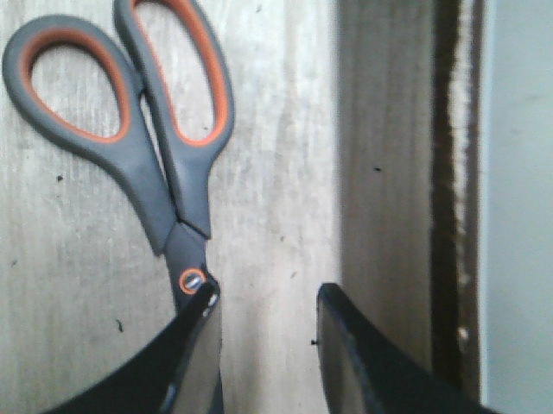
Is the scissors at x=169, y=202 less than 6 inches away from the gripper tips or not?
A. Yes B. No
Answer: A
